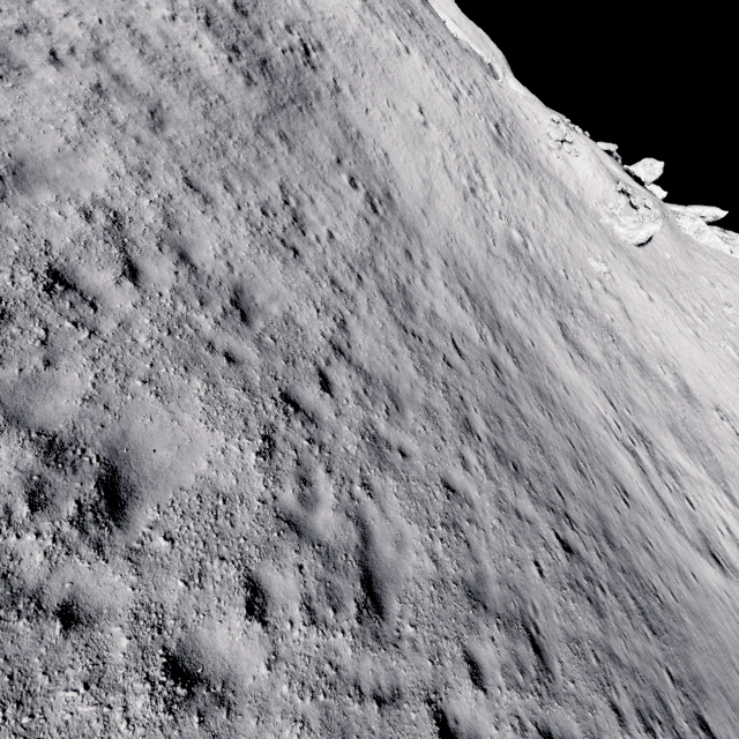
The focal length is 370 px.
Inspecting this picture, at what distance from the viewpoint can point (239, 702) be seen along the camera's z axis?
4379 mm

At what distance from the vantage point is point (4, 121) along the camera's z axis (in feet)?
22.0

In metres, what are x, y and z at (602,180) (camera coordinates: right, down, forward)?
(22.73, -18.44, 36.09)

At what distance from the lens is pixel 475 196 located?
21312mm

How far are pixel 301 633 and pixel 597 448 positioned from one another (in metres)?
13.6

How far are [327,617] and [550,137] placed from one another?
144 feet

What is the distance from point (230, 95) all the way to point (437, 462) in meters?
12.5

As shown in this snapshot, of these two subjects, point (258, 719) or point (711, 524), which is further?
point (711, 524)

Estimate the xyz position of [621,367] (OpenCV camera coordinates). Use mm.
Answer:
(14467, -99, 21188)

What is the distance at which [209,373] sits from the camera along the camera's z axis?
21.2ft

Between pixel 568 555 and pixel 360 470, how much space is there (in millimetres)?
6527

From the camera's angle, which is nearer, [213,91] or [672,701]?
[672,701]

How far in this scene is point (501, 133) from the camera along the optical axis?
97.3 feet

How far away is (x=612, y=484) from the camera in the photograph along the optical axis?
44.3ft

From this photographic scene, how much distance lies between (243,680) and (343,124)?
17.7 m

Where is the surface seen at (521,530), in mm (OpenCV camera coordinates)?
(3740, 3968, 9102)

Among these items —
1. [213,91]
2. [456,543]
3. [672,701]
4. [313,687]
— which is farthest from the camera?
[213,91]

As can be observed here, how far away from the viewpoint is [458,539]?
25.4 feet

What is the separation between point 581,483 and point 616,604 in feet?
11.6

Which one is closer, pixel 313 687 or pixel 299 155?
pixel 313 687

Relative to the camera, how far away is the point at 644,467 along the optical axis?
16.2 metres

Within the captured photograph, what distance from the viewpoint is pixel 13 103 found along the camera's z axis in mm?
7000

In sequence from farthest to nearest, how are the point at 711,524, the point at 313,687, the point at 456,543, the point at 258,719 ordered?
1. the point at 711,524
2. the point at 456,543
3. the point at 313,687
4. the point at 258,719
